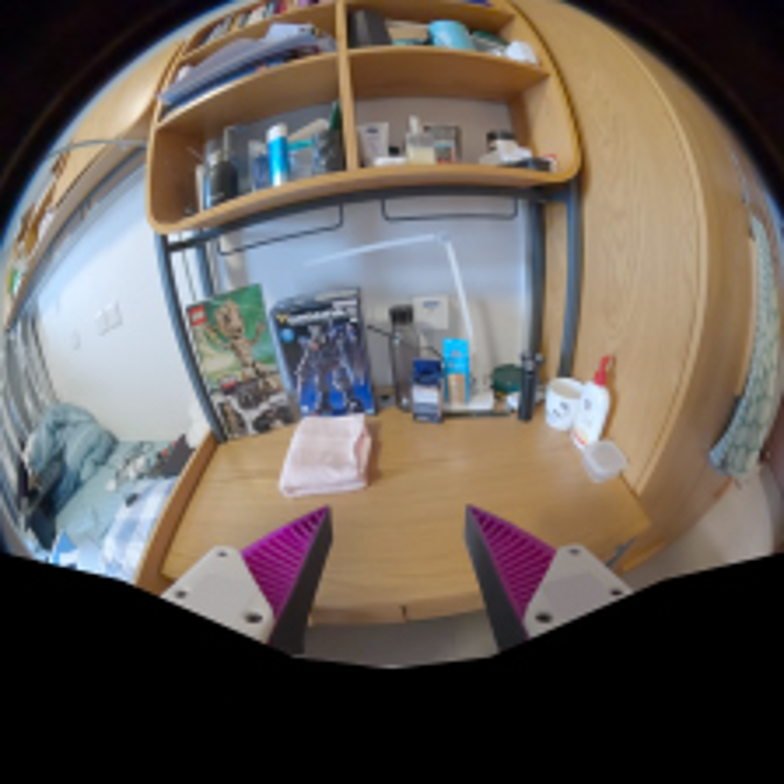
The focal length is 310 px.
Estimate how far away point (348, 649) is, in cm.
83.6
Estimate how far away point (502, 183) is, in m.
0.496
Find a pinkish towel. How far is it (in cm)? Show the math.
Pixel: (323, 456)
Opposite edges: (289, 457), (370, 452)
Size in the image = sqrt((370 - 289)^2 + (457 - 452)^2) = 81 px
Real size ≈ 16.6 cm
Depth = focal length * real size / size in the image = 310 * 16.6 / 81 = 63.5 cm
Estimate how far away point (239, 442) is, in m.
0.726
